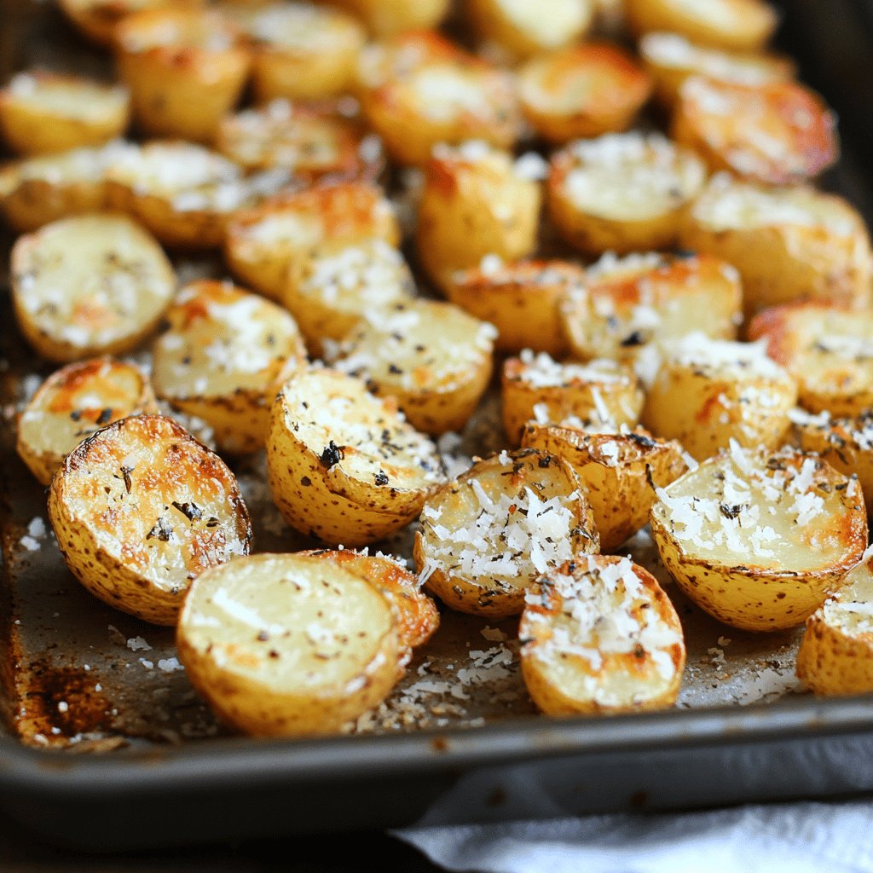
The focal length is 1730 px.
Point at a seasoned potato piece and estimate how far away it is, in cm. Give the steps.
Pixel: (288, 644)
Edge pixels: (178, 627), (398, 659)
Size in pixels = sqrt((398 - 178)**2 + (659 - 627)**2) = 222 px
True size ~ 4.3 cm
Distance = focal length * true size / size in pixels = 1730 * 4.3 / 222 = 33.5 cm
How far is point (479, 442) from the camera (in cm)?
42.9
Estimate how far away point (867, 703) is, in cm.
32.9
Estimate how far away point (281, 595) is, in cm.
34.4
